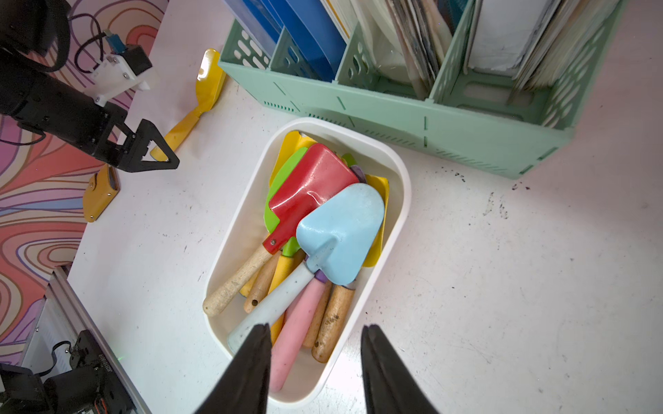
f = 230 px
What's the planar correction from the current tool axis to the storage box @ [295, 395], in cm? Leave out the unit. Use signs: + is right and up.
(-2.3, -15.6)

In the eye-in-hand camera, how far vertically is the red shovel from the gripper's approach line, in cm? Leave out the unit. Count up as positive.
0.8

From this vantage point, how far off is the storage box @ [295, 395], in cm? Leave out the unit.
21.6

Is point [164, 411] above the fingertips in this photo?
no

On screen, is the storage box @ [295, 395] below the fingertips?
yes

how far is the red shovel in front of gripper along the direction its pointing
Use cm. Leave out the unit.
16.2

